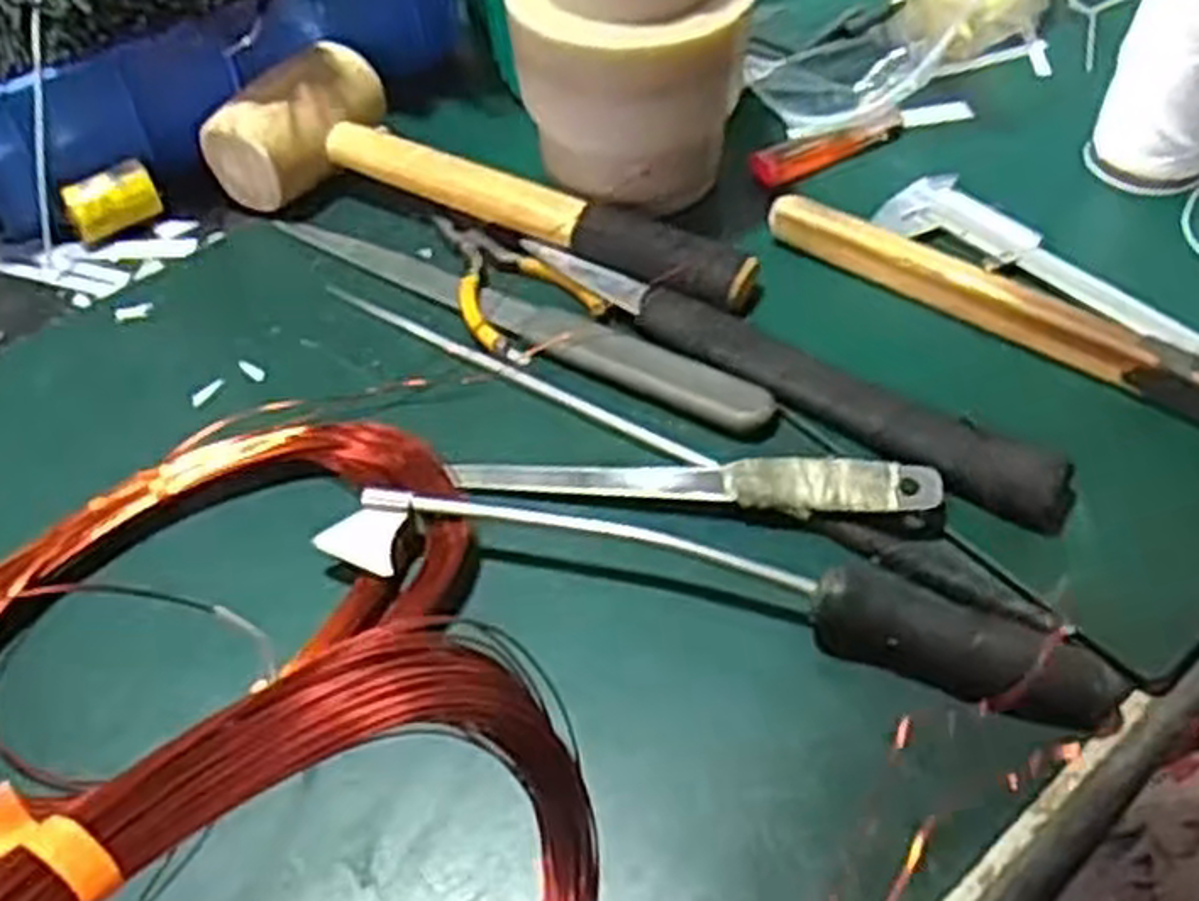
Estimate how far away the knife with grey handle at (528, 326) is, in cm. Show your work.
Edge pixels: (278, 222), (766, 427)
Actual size across the line of sight ≈ 24.2 cm
Size in pixels = √((766 − 278)² + (427 − 222)²) = 529 px
Focal length ≈ 1210 px
Depth = focal length × actual size ÷ size in pixels = 1210 × 24.2 ÷ 529 = 55.4 cm
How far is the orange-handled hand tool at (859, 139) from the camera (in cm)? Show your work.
Edge pixels: (752, 177), (961, 100)
Actual size across the line of sight ≈ 11.6 cm
Size in pixels = √((961 − 752)² + (177 − 100)²) = 223 px
Depth = focal length × actual size ÷ size in pixels = 1210 × 11.6 ÷ 223 = 62.9 cm
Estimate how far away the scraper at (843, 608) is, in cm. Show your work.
Edge pixels: (348, 515), (1122, 686)
Actual size across the line of sight ≈ 28.9 cm
Size in pixels = √((1122 − 348)² + (686 − 515)²) = 793 px
Depth = focal length × actual size ÷ size in pixels = 1210 × 28.9 ÷ 793 = 44.1 cm
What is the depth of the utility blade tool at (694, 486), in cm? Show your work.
Edge pixels: (448, 470), (943, 489)
Actual size across the line of sight ≈ 19.3 cm
Size in pixels = √((943 − 448)² + (489 − 470)²) = 495 px
Depth = focal length × actual size ÷ size in pixels = 1210 × 19.3 ÷ 495 = 47.2 cm
